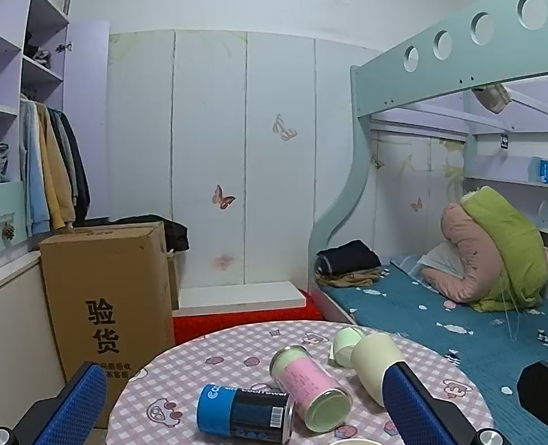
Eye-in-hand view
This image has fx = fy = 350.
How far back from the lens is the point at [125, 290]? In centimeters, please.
112.7

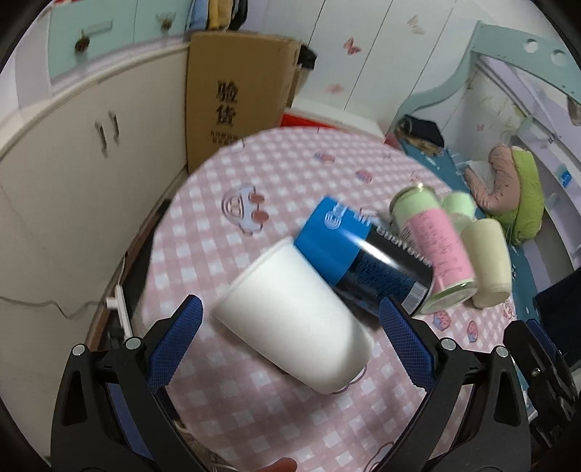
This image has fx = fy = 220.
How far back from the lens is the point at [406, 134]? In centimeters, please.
124.7

